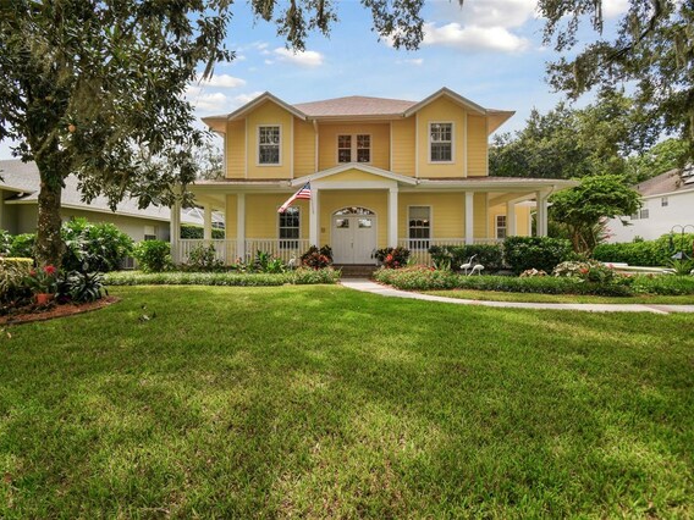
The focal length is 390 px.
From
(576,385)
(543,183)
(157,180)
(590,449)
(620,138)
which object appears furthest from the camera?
(543,183)

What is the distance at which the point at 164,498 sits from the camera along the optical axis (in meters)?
2.27

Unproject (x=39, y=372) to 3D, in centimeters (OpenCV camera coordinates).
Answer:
(-310, 114, 410)

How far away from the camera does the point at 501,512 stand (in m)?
2.06

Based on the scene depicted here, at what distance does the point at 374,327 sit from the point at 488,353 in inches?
70.4

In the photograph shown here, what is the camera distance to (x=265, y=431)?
2.87 metres

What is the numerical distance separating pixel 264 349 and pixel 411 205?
12.9m

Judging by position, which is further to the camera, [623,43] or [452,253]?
[452,253]

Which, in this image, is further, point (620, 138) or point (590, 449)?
point (620, 138)

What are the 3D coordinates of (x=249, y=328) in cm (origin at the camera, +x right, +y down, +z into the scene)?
(-141, 100, 578)

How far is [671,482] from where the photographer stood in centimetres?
224

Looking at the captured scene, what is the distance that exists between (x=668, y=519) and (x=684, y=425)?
1192 mm

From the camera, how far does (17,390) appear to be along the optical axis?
3684mm

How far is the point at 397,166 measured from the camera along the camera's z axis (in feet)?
55.2

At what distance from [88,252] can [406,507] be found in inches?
630

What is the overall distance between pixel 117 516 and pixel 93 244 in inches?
609

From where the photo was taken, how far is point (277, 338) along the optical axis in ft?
17.2

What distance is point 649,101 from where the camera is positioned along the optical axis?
921cm

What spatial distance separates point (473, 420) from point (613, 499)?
3.21 ft

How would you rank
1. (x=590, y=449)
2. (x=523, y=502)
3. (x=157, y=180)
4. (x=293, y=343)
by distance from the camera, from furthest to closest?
(x=157, y=180), (x=293, y=343), (x=590, y=449), (x=523, y=502)

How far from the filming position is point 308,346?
490cm

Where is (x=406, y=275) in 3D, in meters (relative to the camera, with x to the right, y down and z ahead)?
(1.72, 0.44, 11.31)

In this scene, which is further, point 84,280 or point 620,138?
point 620,138
